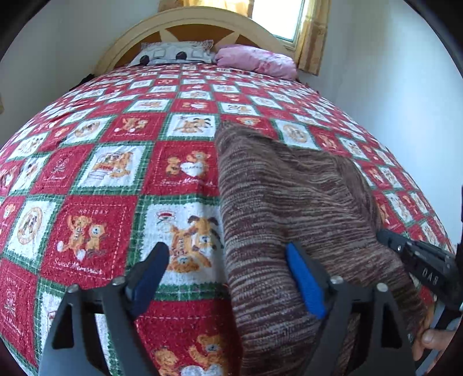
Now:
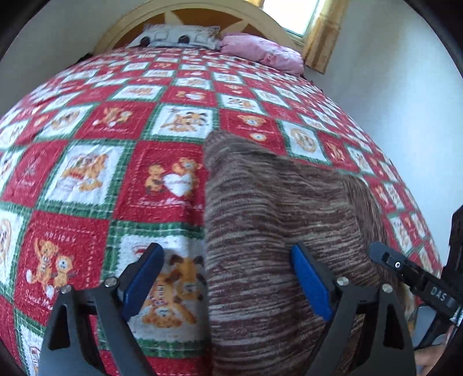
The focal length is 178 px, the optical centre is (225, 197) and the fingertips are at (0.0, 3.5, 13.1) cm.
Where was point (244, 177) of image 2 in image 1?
[247, 149]
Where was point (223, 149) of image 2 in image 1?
[231, 133]
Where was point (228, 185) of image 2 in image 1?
[235, 154]
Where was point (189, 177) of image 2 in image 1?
[200, 164]
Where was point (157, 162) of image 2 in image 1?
[174, 155]
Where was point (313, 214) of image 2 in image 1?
[306, 184]
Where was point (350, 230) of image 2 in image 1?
[342, 194]
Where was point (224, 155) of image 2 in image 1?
[231, 137]
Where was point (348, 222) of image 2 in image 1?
[339, 189]
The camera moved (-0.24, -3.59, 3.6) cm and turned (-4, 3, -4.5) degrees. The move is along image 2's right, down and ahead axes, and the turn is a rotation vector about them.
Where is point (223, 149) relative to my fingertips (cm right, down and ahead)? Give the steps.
Same point in image 1: (231, 133)
Lens distortion: too large to triangulate
Estimated depth ≈ 13.8 cm
Right of the camera ≈ -0.1 cm
Down from the camera ≈ -3.9 cm
Offset = (right, down, depth) - fingertips = (-0.1, -3.9, 13.8) - (0.0, 3.5, 13.1) = (-0.1, -7.4, 0.7) cm
If I closed now, would that point be between the fingertips? no
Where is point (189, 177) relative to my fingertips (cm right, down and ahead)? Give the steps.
Same point in image 1: (200, 164)
Lens distortion: small
With the camera's turn undone = (200, 164) rotated by (4, -3, 4.5) degrees = (193, 148)
Shift in y = 148 - 177 = -29 px
Pixels from centre = 148 - 197 = -49 px
Depth = (focal length * move down - pixels from centre * move ahead) / shift = (178 * (-3.59) - (-49) * 3.6) / (-29) = (-639.02 - (-176.4)) / (-29) = -462.62 / (-29) = 16.0 cm
Right of the camera = (x - centre x) * depth / focal length = (189 - 225) * 16.0 / 178 = -3.2 cm
Down from the camera = (y - centre y) * depth / focal length = (177 - 197) * 16.0 / 178 = -1.8 cm
Offset = (right, down, depth) - fingertips = (-3.2, -1.8, 16.0) - (0.0, 3.5, 13.1) = (-3.2, -5.3, 2.9) cm
If I closed now, would that point be between the fingertips? no
